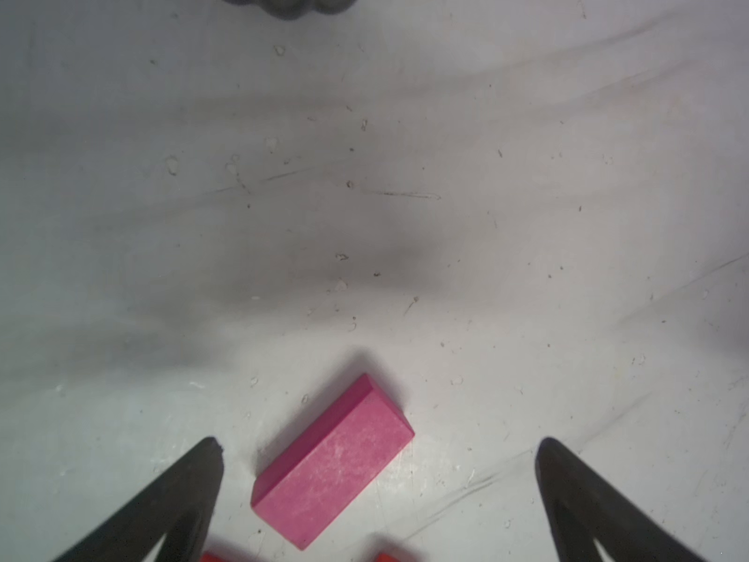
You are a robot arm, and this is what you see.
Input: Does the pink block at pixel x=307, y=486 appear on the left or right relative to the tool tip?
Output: Left.
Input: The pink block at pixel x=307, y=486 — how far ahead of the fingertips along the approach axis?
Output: 1.1 centimeters.
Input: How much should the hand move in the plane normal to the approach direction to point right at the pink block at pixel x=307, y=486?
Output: Left by 2.9 centimeters, down by 3.3 centimeters.
